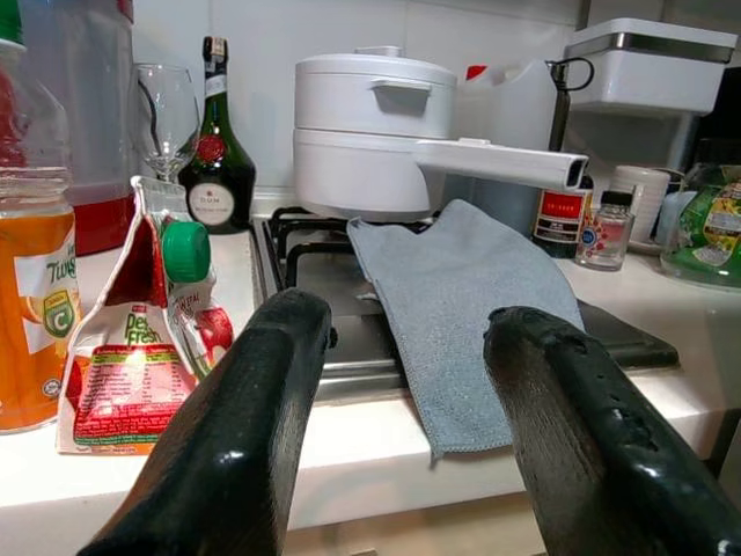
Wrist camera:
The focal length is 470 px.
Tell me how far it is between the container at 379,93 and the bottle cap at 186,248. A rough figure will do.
Approx. 34 cm.

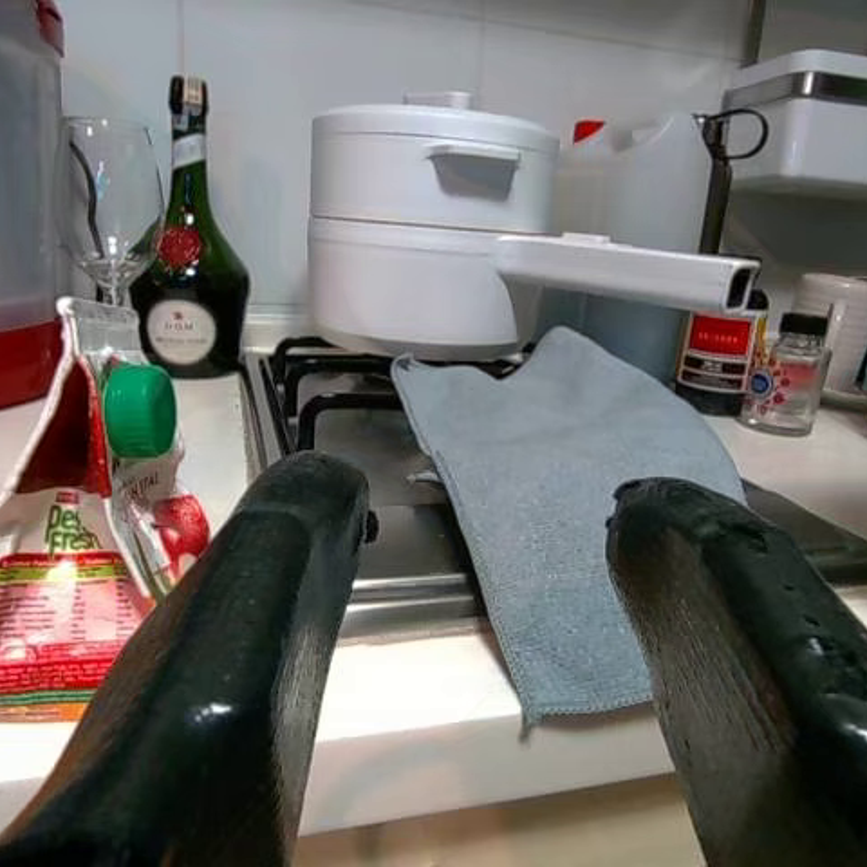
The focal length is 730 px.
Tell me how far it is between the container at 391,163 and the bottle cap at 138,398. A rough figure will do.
Approx. 33 cm.

